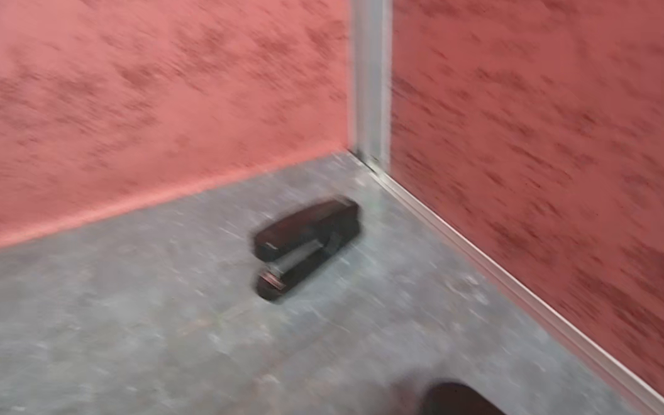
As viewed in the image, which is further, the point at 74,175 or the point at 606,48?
the point at 74,175

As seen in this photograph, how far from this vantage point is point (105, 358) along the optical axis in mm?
277

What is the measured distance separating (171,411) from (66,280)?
17.5 centimetres

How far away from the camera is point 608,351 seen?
320 millimetres

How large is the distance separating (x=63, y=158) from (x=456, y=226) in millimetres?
404

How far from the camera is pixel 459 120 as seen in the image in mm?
404

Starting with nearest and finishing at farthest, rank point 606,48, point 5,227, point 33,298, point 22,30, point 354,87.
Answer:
point 606,48, point 33,298, point 22,30, point 5,227, point 354,87

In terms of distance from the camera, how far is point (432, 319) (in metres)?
0.293

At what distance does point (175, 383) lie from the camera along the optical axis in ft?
0.848

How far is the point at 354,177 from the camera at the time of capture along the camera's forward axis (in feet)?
1.508

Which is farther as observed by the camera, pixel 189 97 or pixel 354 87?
pixel 354 87

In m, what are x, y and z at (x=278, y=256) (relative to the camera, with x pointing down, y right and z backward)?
(0.034, -0.040, -0.306)

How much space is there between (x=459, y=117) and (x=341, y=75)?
0.541 feet

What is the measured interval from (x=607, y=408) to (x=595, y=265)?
0.349ft

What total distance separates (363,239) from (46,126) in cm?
31.5

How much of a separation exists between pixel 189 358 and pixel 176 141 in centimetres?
25.3

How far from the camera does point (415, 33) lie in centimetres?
43.0

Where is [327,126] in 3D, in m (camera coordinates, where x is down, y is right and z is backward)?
(-0.092, -0.007, -0.531)

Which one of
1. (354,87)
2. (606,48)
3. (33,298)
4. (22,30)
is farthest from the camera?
(354,87)

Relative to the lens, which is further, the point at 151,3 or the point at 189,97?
the point at 189,97

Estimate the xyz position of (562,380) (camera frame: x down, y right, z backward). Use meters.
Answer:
(0.096, 0.135, -0.253)

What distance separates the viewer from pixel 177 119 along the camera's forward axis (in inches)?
17.55

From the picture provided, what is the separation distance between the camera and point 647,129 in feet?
0.847
